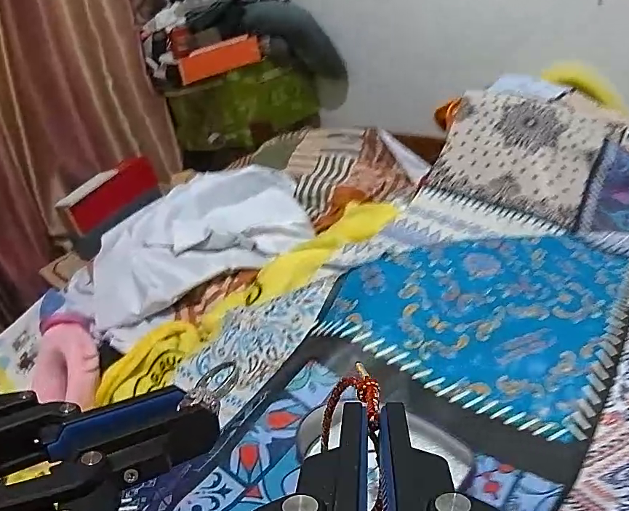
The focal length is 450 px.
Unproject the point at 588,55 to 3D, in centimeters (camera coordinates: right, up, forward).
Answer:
(81.9, 65.4, 110.8)

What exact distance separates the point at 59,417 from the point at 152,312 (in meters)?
0.588

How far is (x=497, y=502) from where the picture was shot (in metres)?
0.204

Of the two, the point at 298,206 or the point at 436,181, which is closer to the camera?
the point at 436,181

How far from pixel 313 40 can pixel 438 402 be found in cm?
154.1

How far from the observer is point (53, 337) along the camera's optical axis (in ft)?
2.055

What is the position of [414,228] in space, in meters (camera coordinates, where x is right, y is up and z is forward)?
(0.129, 0.036, 0.576)

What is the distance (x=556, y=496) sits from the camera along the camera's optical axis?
0.636 ft

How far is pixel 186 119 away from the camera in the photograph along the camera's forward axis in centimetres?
169.0

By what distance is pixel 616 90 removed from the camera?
3.631ft

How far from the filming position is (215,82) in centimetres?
147.8

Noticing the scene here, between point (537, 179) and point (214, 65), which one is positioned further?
point (214, 65)

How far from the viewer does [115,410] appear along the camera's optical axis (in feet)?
0.453

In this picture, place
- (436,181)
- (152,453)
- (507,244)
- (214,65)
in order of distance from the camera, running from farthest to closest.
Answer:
(214,65)
(436,181)
(507,244)
(152,453)

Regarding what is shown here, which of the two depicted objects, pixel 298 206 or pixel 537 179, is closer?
pixel 537 179

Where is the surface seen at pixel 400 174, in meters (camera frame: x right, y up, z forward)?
(0.194, 0.188, 1.015)

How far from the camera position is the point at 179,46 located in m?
1.499

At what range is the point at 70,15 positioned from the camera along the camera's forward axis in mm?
1423

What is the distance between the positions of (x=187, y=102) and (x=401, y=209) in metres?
1.300

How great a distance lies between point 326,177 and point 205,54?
722 millimetres

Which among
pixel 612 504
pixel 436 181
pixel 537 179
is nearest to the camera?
pixel 612 504

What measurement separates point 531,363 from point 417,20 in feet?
4.799

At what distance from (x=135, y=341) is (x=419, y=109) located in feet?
4.468
